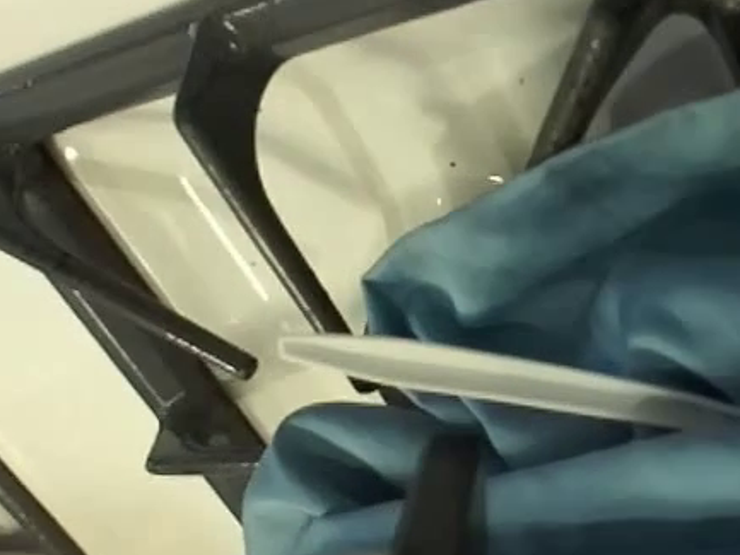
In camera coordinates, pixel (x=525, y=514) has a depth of 22.8 cm.
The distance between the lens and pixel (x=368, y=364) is 25.1 cm.
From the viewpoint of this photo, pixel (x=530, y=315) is 25.7 cm away.
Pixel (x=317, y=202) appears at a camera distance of 36.8 cm.
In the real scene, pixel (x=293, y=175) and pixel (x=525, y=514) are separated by 16.4 cm, point to point.
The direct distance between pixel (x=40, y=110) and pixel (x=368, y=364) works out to 15.2 cm.
